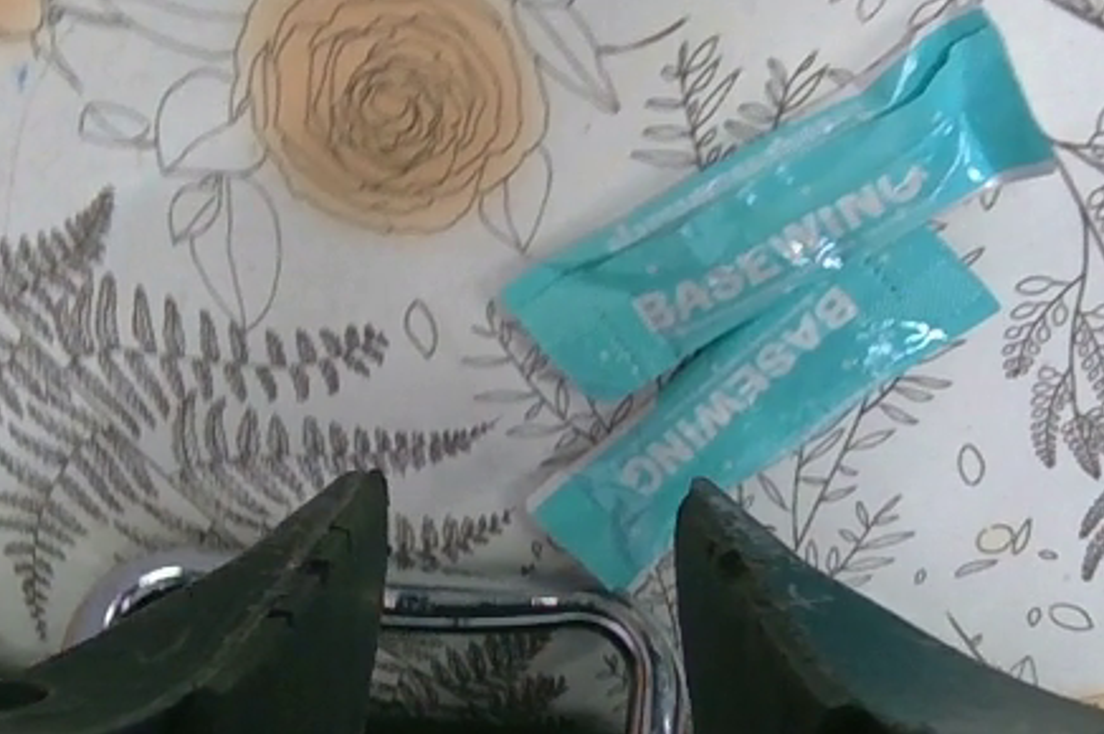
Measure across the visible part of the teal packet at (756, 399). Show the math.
True span ≈ 7.6 cm
Edge pixels: (561, 546), (952, 253)
Span in pixels = sqrt((952 - 561)^2 + (546 - 253)^2) = 489 px
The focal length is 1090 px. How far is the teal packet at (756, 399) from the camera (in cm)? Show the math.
Depth = focal length * true span / span in pixels = 1090 * 7.6 / 489 = 16.9 cm
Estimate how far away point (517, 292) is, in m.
0.161
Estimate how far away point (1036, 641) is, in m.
0.193
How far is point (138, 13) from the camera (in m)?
0.146
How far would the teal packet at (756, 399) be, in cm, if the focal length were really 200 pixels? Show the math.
Depth = focal length * true span / span in pixels = 200 * 7.6 / 489 = 3.1 cm
